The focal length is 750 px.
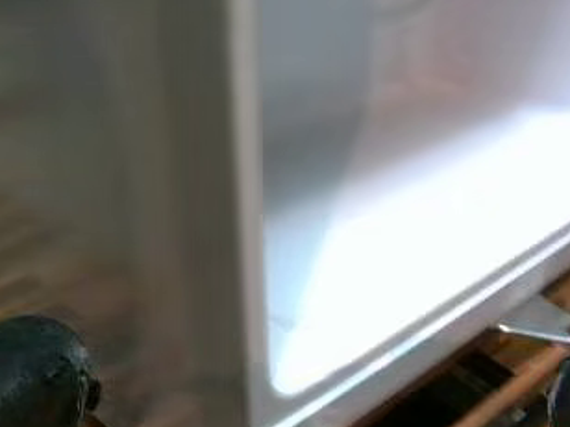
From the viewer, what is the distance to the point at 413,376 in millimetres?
313

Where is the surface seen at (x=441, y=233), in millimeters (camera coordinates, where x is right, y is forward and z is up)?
(77, 368, -11)

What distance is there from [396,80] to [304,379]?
1.070 ft

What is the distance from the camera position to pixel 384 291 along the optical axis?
0.320 meters

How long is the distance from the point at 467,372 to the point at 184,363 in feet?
0.549

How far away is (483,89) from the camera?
0.532 m

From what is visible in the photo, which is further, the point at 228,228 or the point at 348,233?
the point at 348,233

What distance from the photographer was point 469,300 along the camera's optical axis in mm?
336

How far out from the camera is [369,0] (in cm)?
52.2

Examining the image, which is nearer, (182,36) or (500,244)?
(182,36)

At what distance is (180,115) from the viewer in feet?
0.614

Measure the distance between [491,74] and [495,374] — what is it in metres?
0.257

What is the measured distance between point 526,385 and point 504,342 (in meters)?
0.041

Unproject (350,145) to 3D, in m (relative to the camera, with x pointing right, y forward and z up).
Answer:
(0.040, 0.462, 0.040)

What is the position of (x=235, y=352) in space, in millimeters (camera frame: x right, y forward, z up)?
(-14, 217, -41)

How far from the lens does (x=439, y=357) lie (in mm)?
326

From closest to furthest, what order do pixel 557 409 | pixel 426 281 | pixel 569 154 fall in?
1. pixel 557 409
2. pixel 426 281
3. pixel 569 154

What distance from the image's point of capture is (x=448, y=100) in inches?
20.66

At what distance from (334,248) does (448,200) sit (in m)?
0.083

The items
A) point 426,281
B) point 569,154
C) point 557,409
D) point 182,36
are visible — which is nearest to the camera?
point 557,409

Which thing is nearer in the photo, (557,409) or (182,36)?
(557,409)

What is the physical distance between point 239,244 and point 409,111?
0.329 metres

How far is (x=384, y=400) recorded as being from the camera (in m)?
0.305
